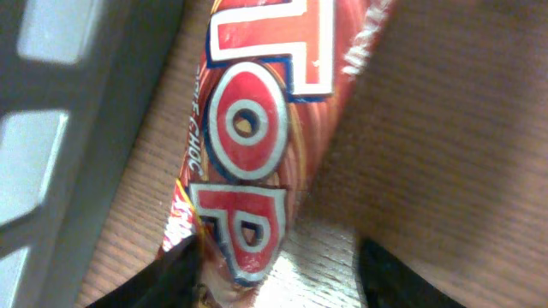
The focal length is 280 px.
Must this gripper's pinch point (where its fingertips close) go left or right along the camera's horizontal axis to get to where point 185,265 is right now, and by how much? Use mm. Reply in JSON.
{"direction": "left", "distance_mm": 25}

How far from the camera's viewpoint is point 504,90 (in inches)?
3.29

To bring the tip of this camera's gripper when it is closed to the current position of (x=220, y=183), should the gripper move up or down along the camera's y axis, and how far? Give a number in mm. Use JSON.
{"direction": "up", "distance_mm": 26}

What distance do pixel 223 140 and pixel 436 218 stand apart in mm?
75

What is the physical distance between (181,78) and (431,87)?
8.6 centimetres

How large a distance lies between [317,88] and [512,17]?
66 millimetres

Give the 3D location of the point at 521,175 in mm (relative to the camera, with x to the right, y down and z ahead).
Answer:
(77, 7, 86)

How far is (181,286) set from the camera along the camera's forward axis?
0.078 metres

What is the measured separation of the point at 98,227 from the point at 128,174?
0.095ft

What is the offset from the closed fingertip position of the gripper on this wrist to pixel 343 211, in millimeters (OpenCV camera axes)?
(25, -13, 4)

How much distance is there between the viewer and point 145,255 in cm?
11.9

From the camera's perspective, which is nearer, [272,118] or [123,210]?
[272,118]

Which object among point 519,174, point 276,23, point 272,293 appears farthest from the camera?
point 272,293

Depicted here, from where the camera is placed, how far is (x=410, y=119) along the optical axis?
90mm

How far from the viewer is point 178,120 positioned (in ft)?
0.349

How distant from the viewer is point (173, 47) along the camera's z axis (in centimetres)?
10.2

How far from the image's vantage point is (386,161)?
94 mm

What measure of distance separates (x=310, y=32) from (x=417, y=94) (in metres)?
0.046

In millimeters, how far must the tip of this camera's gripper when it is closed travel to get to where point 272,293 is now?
25

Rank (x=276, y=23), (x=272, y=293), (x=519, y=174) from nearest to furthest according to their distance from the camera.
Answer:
(x=276, y=23)
(x=519, y=174)
(x=272, y=293)

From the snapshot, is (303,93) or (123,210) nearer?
(303,93)

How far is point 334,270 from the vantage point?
103 millimetres

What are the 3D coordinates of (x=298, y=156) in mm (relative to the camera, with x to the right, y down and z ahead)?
(6, 1, 69)

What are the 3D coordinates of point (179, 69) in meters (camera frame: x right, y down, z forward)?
(-0.036, -0.032, 0.103)

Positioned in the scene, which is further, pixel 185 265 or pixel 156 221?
pixel 156 221

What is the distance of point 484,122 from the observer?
86 mm

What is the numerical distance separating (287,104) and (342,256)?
0.064 meters
